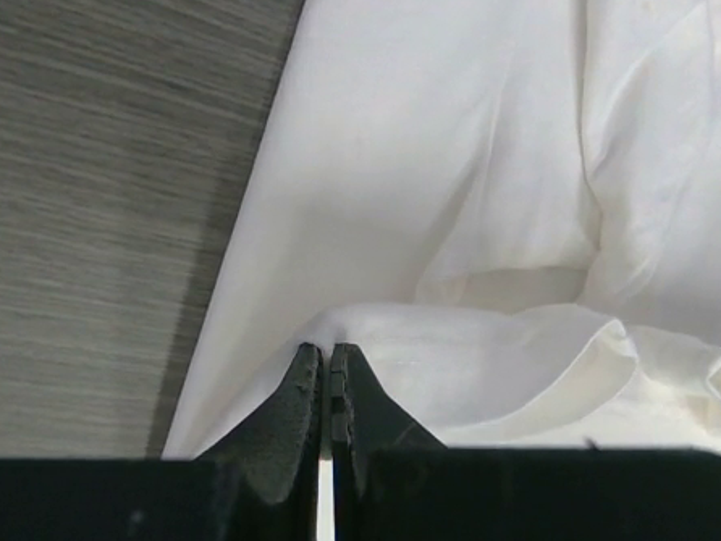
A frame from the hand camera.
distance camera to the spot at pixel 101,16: 0.19 metres
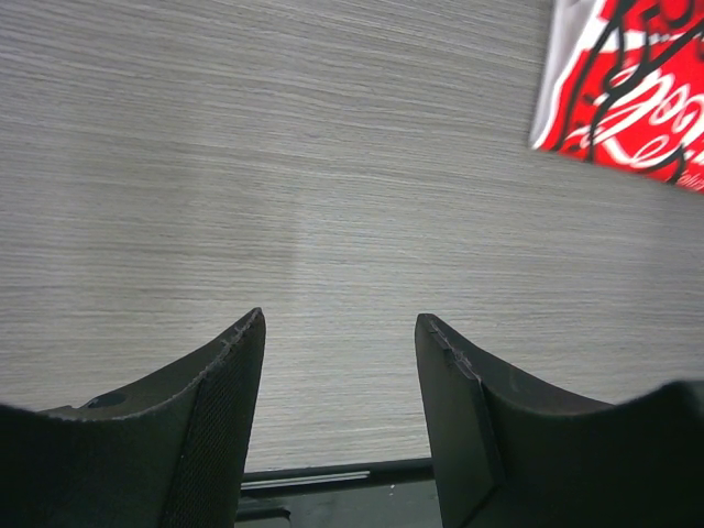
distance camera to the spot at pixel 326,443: 0.33 metres
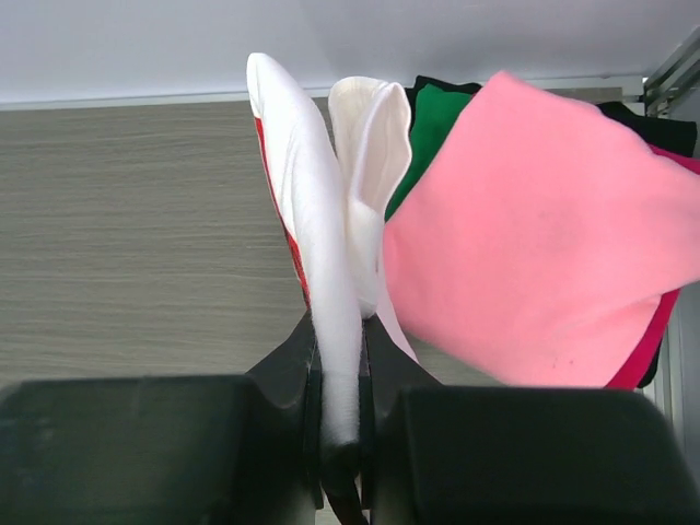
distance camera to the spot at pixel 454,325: 0.34 metres
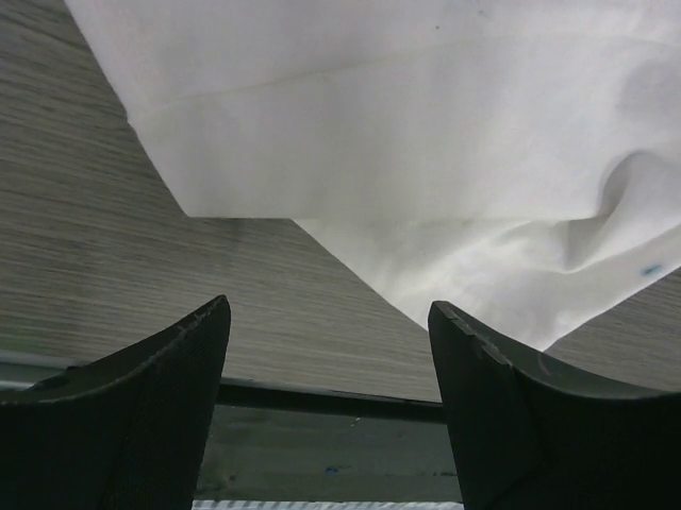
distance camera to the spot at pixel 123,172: 0.13 metres
